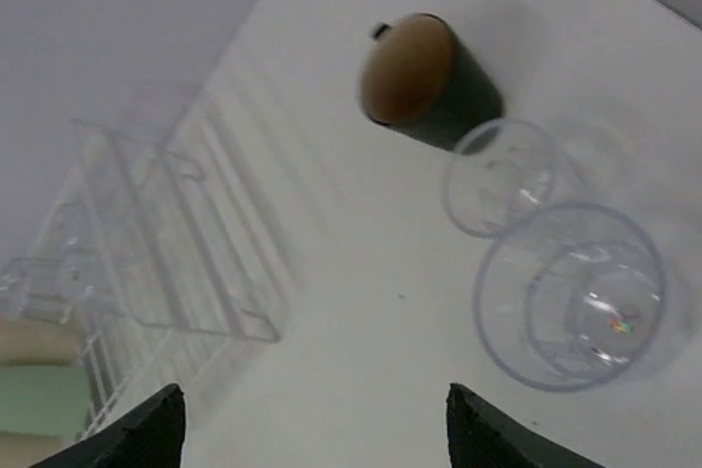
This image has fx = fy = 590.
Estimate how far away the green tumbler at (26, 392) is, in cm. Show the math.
True span ~ 6.8 cm
Opposite edges: (25, 433), (28, 367)
Span in pixels = sqrt((28 - 25)**2 + (433 - 367)**2) = 66 px
Depth = focal length * true span / span in pixels = 590 * 6.8 / 66 = 60.8 cm
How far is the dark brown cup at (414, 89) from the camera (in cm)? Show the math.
True span ~ 6.6 cm
Opposite edges: (372, 120), (468, 51)
Span in pixels = sqrt((468 - 372)**2 + (120 - 51)**2) = 118 px
Depth = focal length * true span / span in pixels = 590 * 6.6 / 118 = 33.0 cm
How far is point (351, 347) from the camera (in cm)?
43.9
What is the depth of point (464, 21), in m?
0.402
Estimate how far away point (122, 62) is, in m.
0.607
